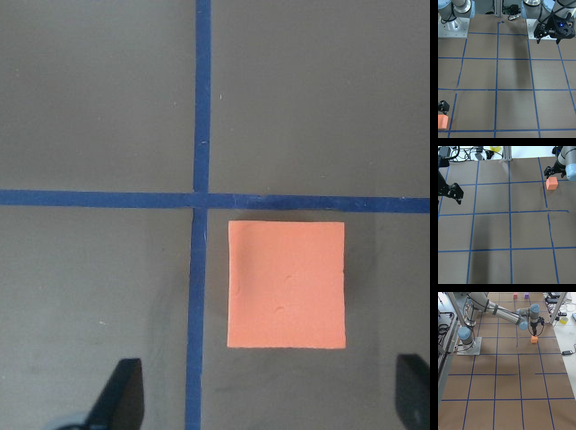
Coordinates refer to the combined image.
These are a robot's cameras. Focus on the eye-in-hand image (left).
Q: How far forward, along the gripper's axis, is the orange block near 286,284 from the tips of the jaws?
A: 4.7 cm.
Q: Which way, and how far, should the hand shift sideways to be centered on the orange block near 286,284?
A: Right 1.2 cm.
